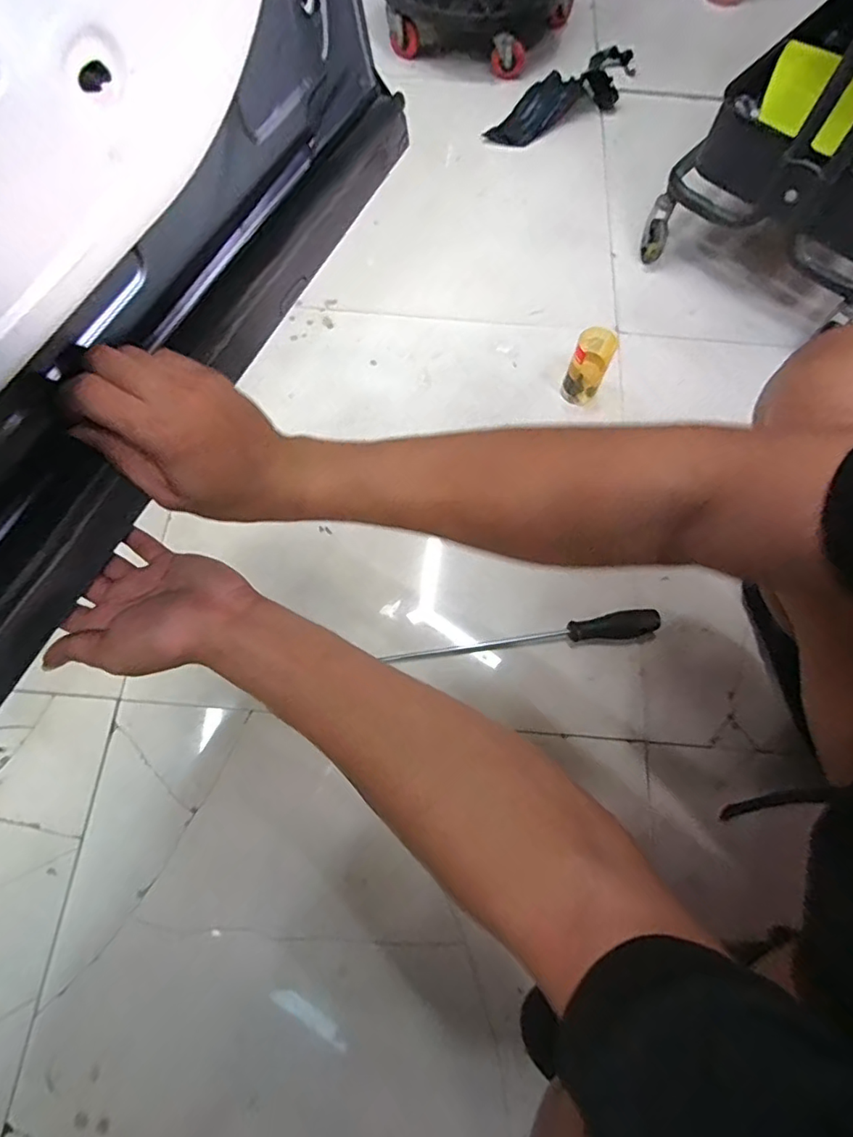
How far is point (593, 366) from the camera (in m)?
0.748
